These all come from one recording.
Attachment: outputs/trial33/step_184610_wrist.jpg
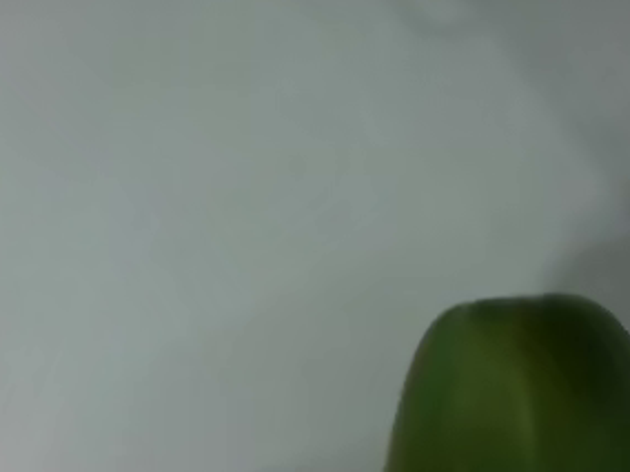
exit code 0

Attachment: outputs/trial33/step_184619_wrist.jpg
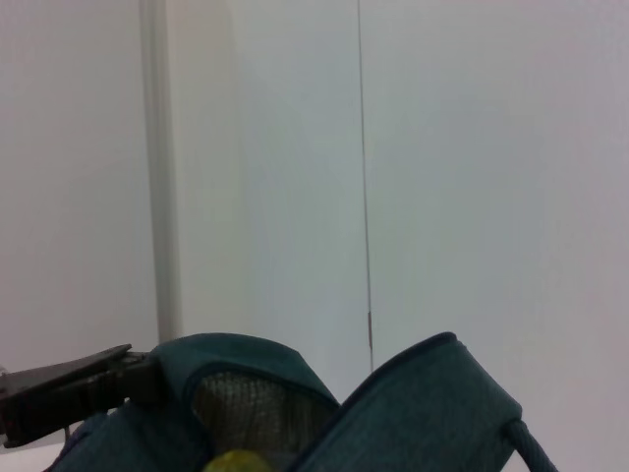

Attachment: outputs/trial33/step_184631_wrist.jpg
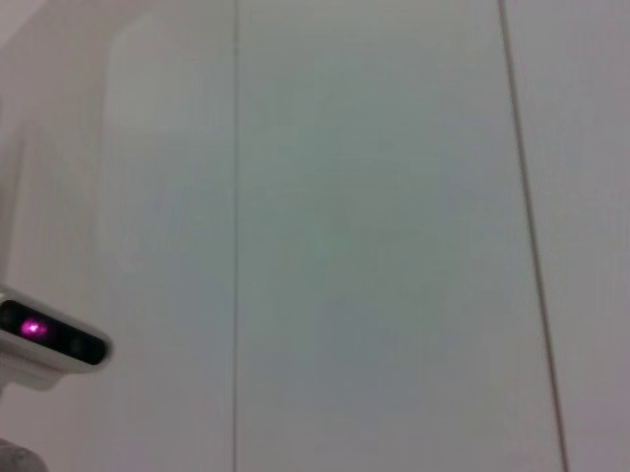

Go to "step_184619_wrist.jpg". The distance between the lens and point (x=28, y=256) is 118.5 centimeters.
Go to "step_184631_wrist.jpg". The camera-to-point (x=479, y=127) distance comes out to 56.5 centimeters.
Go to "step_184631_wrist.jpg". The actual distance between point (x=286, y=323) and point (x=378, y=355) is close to 13.0 centimeters.
